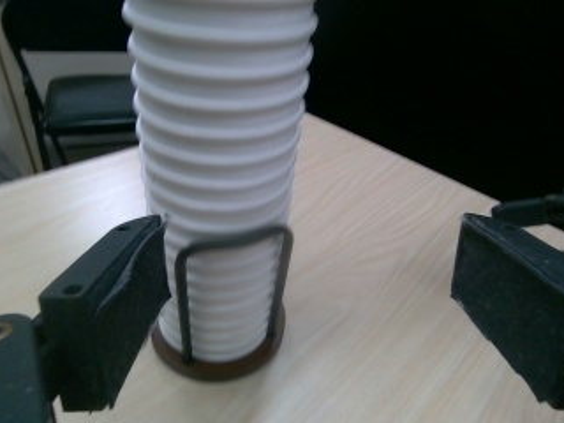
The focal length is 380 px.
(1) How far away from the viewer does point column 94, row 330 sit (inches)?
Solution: Depth: 2.6 in.
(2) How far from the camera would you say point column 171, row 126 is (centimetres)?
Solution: About 17.2 cm from the camera.
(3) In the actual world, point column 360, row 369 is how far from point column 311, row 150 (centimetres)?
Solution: It comes to 35.7 cm.
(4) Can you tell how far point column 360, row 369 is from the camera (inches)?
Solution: Point column 360, row 369 sits about 11.6 in away.
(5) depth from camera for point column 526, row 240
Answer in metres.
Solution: I'd estimate 0.082 m.
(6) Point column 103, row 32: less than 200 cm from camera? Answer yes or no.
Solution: Yes.
